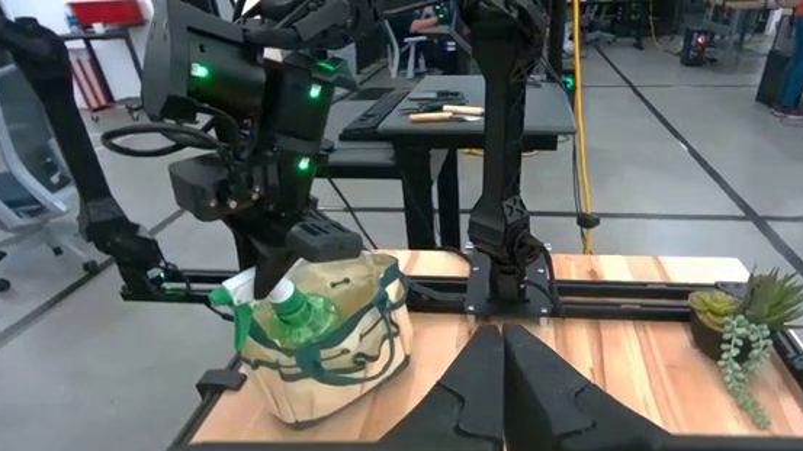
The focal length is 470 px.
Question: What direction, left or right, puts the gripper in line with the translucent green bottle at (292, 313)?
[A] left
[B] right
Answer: [A] left

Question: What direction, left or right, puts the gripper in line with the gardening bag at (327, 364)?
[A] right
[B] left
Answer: [B] left

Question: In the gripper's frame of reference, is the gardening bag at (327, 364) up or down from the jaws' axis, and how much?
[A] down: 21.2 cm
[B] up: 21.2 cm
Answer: [A] down: 21.2 cm

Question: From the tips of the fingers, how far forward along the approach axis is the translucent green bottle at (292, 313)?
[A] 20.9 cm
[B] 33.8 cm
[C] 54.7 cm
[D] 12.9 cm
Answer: [B] 33.8 cm

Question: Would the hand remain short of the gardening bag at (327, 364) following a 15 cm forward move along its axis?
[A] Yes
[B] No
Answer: [A] Yes

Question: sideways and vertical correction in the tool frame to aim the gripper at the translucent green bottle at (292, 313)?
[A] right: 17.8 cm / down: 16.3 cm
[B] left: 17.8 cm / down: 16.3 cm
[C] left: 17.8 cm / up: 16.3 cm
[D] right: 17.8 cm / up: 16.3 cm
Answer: [B] left: 17.8 cm / down: 16.3 cm

